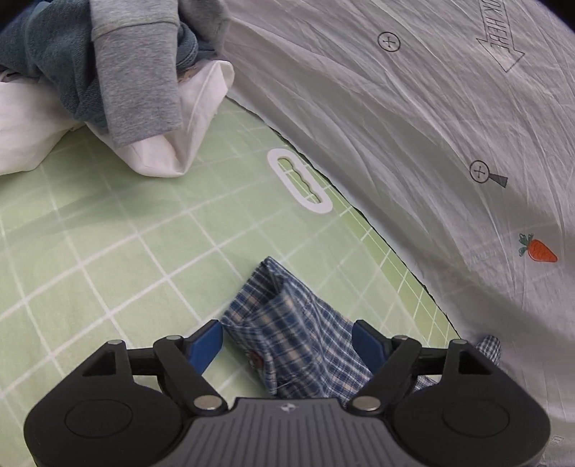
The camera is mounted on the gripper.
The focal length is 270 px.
[request] Measure how far the point at (239, 162) and the point at (60, 326) are from each other. Measure in metres. Answer in JSON.
[reply] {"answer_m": 0.218}
[request] In terms of depth, which comes first from the camera: the point at (94, 243) or the point at (208, 191)? Answer in JSON.
[reply] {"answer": "point at (94, 243)"}
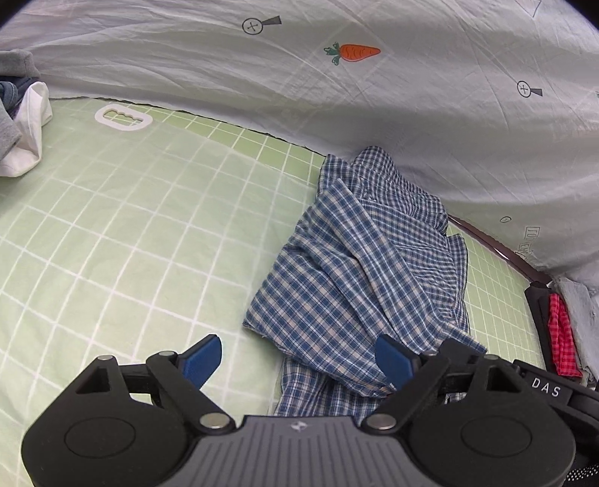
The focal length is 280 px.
[request] Measure how far the point at (209, 139) and the point at (492, 197) are from each other. Measure in metres. Answer in JSON.
[reply] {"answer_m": 0.504}
[request] In terms of depth, which comes first from the camera: the point at (368, 56) or the point at (190, 391)? Answer in JSON.
[reply] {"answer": "point at (190, 391)"}
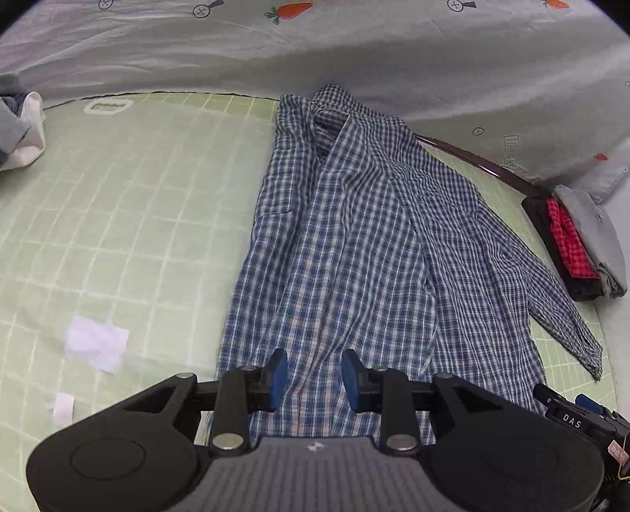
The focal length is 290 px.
[request] Measure how far the point at (208, 137) and the point at (155, 126) are from each other. Measure in metres. Answer in JSON.
[reply] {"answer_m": 0.088}
[request] In terms of depth, which comes first from the camera: the point at (312, 298) or the point at (508, 299)? Answer in JSON.
[reply] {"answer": "point at (312, 298)"}
